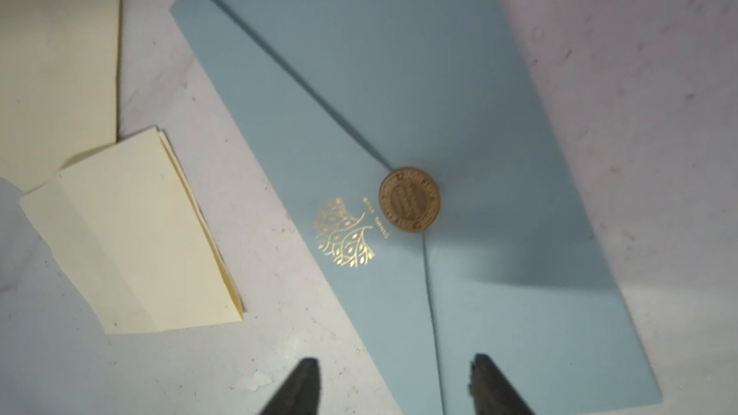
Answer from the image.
In standard image coordinates, where y grows downward, which of the round bronze seal or the light blue paper envelope has the larger y value?
the round bronze seal
If this photo were flipped top to bottom, which half would the folded cream letter paper at <131, 235> appear in, right or left?
left
